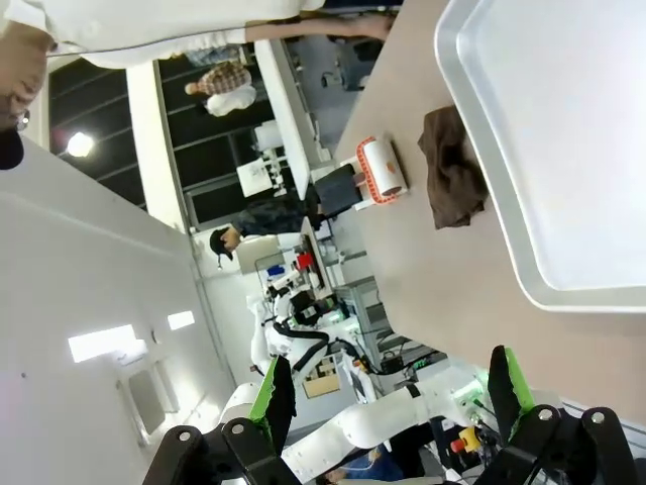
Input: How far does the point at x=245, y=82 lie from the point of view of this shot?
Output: 4.75 metres
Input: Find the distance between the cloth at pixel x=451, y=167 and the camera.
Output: 0.46 metres
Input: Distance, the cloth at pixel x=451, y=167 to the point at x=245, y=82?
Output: 5.01 metres
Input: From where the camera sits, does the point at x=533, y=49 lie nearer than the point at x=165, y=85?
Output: yes
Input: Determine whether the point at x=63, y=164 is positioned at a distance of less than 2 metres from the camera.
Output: no
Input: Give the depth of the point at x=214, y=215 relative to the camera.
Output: 5.91 metres
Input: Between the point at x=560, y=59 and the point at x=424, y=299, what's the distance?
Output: 0.60 metres
